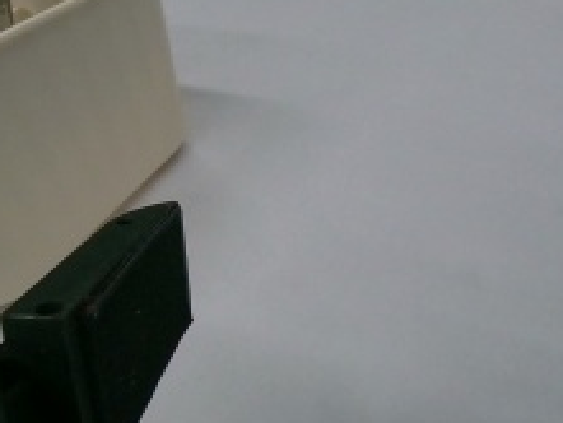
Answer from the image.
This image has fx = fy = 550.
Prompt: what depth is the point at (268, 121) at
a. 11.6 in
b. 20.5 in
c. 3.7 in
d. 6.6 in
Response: a

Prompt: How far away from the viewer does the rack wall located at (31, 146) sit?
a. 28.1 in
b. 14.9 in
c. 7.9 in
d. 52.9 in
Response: c

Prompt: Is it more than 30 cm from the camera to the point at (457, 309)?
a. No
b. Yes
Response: a

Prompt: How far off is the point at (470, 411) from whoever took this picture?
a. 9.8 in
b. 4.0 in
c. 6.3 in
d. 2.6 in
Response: c

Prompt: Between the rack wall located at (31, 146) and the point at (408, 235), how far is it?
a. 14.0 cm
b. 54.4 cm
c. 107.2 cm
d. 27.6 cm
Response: a

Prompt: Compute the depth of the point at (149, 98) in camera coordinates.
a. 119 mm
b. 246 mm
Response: b

